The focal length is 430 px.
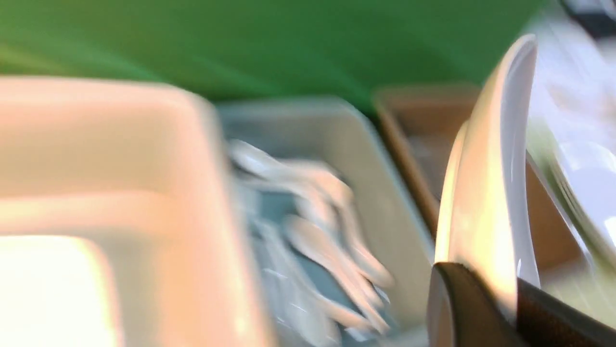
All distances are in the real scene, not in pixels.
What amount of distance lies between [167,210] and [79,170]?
0.10m

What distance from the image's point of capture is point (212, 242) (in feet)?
1.22

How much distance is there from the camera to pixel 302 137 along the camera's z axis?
1.897ft

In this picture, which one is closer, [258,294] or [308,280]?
[258,294]

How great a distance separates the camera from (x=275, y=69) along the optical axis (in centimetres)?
48.8

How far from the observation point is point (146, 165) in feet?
1.52

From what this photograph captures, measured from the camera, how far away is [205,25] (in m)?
0.40

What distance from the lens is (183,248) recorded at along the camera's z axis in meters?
0.47

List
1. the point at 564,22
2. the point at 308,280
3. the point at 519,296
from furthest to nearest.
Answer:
1. the point at 564,22
2. the point at 308,280
3. the point at 519,296

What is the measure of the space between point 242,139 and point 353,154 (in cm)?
15.7

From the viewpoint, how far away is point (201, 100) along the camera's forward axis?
42.5cm

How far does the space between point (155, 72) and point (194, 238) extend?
168 mm

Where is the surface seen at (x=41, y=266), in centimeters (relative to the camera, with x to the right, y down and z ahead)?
(-23.1, 7.6, 37.6)

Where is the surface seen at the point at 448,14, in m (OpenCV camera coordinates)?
(0.166, -0.196, 0.523)

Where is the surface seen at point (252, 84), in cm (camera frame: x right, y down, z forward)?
(-6.5, -10.8, 49.6)

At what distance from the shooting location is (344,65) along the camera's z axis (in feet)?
1.73

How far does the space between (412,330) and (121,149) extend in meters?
0.38

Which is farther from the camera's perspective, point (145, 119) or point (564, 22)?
point (564, 22)

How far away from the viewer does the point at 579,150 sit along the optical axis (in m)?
0.83

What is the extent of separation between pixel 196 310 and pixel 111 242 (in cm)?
12.1

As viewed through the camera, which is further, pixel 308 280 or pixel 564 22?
pixel 564 22

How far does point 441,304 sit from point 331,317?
426 millimetres

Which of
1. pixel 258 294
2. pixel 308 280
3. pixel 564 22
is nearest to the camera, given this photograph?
pixel 258 294
